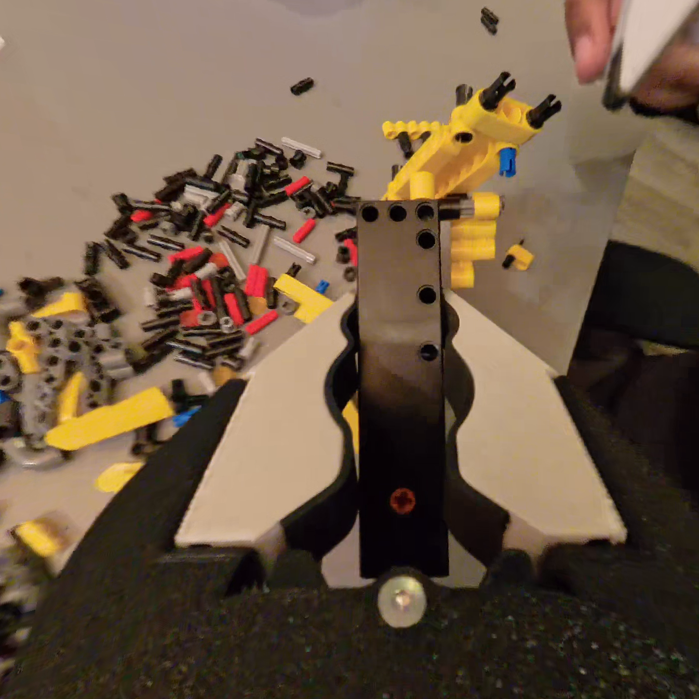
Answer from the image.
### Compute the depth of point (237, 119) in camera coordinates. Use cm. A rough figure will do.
25 centimeters

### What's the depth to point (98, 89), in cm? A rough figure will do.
25 centimeters

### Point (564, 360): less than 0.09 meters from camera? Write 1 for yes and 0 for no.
0

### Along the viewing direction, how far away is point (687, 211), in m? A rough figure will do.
1.30 meters

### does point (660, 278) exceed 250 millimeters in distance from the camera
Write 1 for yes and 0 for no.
1

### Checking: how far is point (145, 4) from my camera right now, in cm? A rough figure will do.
27 centimeters

